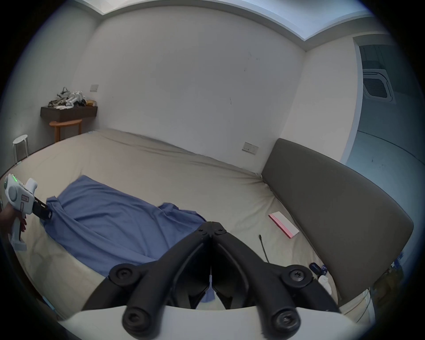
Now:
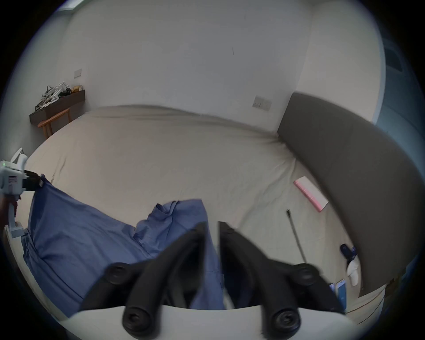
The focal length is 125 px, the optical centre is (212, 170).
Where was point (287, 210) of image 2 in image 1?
[259, 235]
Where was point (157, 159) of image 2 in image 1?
[164, 189]
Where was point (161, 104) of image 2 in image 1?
[165, 140]
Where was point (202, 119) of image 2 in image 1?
[198, 159]
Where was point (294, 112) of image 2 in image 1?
[276, 157]
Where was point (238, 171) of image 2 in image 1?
[223, 205]
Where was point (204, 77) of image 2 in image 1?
[204, 122]
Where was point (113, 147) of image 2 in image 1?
[127, 172]
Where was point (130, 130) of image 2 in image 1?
[140, 160]
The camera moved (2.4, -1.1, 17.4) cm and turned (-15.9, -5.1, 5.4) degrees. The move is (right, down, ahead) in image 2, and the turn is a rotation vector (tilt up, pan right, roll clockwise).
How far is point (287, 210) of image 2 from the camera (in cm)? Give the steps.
Match in image 1: (259, 235)
Lens distortion: too large to triangulate
Depth by eye ~ 39.9 cm
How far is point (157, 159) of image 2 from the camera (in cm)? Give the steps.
Match in image 1: (164, 189)
Lens distortion: small
Without the rotation = (164, 189) rotated by (15.9, 5.1, -5.4) degrees = (177, 158)
Shift in x = 177 - 157 = 20 px
Pixels from centre = 177 - 212 = -35 px
Depth = (focal length * move right - pixels from centre * move ahead) / shift = (125 * 2.4 - (-35) * 17.4) / 20 = (300 - (-609)) / 20 = 909 / 20 = 45.5 cm
